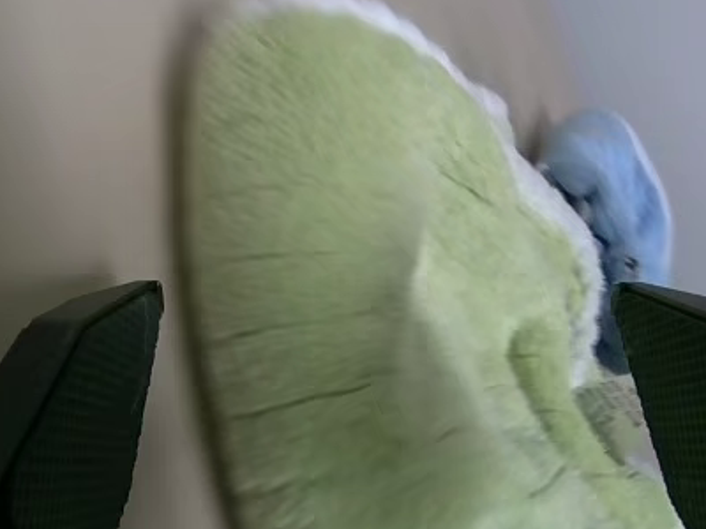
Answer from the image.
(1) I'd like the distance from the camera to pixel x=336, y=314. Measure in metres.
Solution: 0.117
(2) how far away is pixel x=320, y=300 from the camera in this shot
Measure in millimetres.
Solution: 116
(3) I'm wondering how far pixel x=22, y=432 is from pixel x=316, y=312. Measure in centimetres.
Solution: 6.0
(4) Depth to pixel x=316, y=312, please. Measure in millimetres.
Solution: 116
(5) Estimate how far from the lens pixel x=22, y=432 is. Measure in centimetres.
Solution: 6.0
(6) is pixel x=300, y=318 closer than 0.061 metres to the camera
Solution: nope
